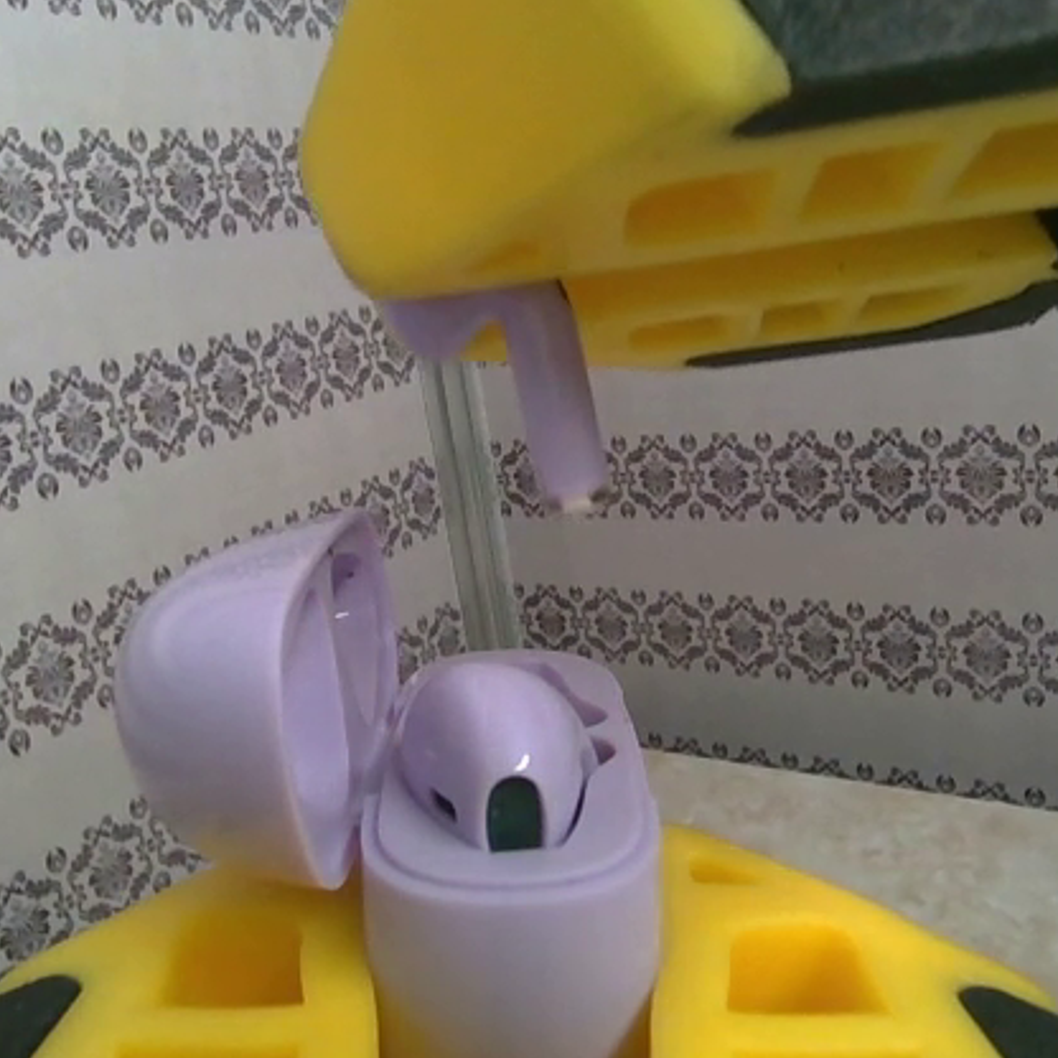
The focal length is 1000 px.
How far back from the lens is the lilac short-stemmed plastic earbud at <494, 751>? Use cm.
roughly 6.3cm
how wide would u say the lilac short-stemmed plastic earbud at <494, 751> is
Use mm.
roughly 13mm
